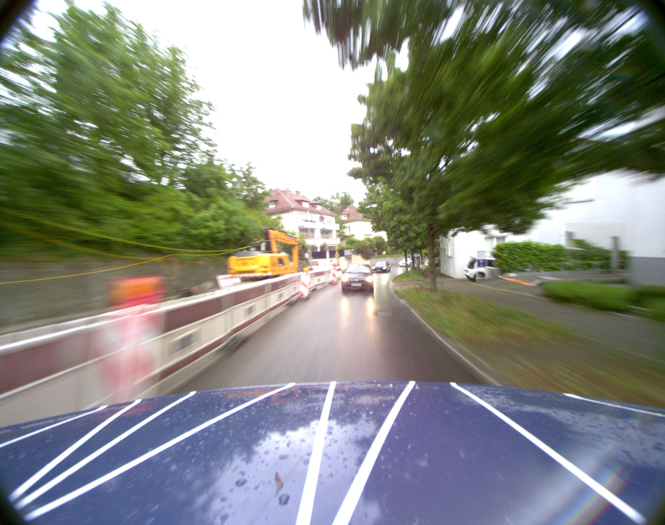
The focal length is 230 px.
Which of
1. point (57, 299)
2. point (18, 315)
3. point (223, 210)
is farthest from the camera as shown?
point (223, 210)

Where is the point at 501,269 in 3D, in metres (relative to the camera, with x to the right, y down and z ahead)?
(8.69, 0.22, 12.11)

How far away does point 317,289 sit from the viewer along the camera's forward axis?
13.4 m

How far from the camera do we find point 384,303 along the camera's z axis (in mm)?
9051

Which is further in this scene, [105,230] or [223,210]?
[223,210]

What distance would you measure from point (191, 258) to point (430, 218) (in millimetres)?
14042

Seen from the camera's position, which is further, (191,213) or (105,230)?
(191,213)

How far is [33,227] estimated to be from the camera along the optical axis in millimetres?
7922

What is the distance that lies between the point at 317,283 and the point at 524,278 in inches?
415

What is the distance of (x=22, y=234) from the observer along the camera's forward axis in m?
7.72

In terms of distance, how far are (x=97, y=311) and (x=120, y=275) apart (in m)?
1.81

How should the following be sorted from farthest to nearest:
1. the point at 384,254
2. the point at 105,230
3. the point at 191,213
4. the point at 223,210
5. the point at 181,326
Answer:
the point at 384,254
the point at 223,210
the point at 191,213
the point at 105,230
the point at 181,326

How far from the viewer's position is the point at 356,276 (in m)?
12.8

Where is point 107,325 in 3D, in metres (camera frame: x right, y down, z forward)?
(-7.84, 2.08, 8.11)

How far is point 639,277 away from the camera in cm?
792

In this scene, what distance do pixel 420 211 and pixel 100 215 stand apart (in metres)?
13.5

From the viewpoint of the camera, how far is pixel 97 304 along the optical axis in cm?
919

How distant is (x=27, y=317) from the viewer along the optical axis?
727 cm

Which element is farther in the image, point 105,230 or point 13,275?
point 105,230

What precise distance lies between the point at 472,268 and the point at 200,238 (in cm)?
1734

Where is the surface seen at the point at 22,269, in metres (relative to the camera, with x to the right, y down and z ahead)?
(-9.89, 0.12, 7.41)

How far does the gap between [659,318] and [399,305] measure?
5608mm

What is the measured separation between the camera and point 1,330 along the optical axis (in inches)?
264
